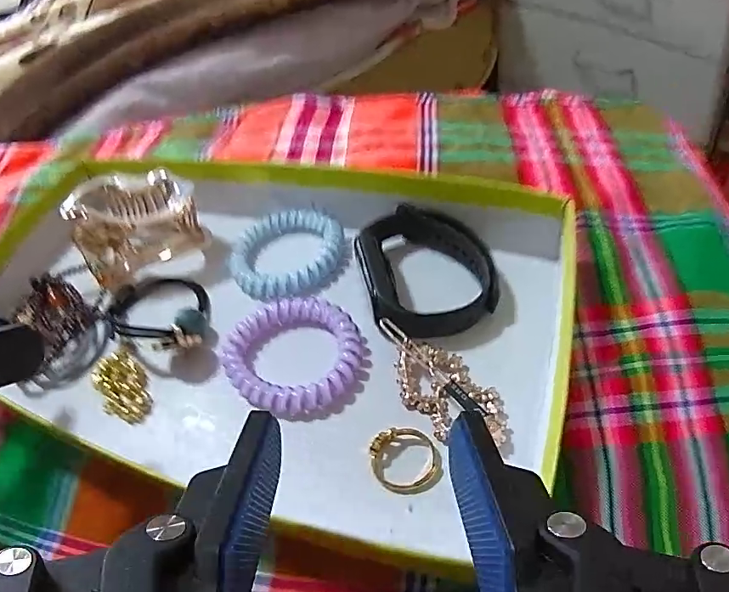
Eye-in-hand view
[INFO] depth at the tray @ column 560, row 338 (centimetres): 16.5
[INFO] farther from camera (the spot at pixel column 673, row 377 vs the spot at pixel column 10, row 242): spot at pixel column 10, row 242
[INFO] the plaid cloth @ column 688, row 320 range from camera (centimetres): 18.9
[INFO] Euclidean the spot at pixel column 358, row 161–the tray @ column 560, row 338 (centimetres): 16.0
